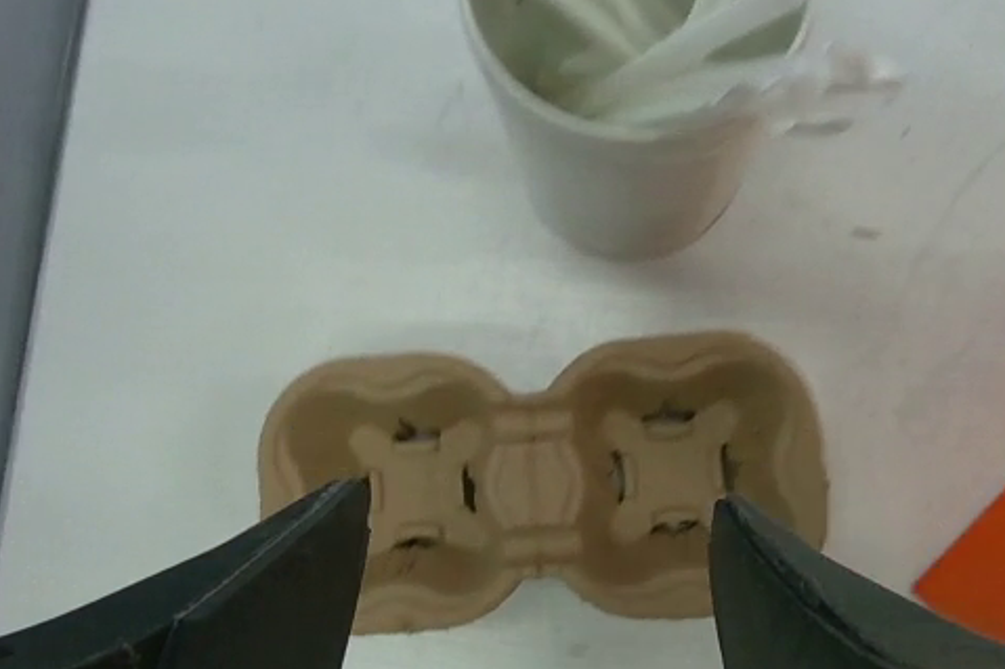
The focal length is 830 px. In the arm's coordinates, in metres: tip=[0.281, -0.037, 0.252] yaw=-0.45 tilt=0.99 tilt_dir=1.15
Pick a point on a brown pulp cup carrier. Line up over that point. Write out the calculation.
Brown pulp cup carrier: at (588, 483)
Where the gripper would land: (576, 500)
Error right in the image ≈ 0.005 m
Error up in the image ≈ 0.007 m
Image right, in the arm's axes = (cos(yaw), sin(yaw)) = (cos(-0.45), sin(-0.45)) = (0.900, -0.435)
Image up, in the arm's axes = (-sin(yaw), cos(yaw)) = (0.435, 0.900)
Move = error right × image right + error up × image up = 0.005 × (0.900, -0.435) + 0.007 × (0.435, 0.900) = (0.008, 0.004) m
New position = tip + move = (0.281, -0.037) + (0.008, 0.004) = (0.289, -0.033) m
Length of the move = √(0.008² + 0.004²) = 0.009 m
Lined up before the move (within 0.02 m)? 0.009 < 0.02, so yes
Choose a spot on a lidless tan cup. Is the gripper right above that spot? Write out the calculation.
Lidless tan cup: at (624, 191)
Where the gripper would land: (576, 500)
Error right in the image ≈ 0.018 m
Error up in the image ≈ 0.106 m
Image right, in the arm's axes = (cos(yaw), sin(yaw)) = (cos(-0.45), sin(-0.45)) = (0.900, -0.435)
Image up, in the arm's axes = (-sin(yaw), cos(yaw)) = (0.435, 0.900)
Move = error right × image right + error up × image up = 0.018 × (0.900, -0.435) + 0.106 × (0.435, 0.900) = (0.062, 0.088) m
New position = tip + move = (0.281, -0.037) + (0.062, 0.088) = (0.343, 0.051) m
Length of the move = √(0.062² + 0.088²) = 0.108 m
Lined up (within 0.02 m)? 0.108 ≥ 0.02, so no
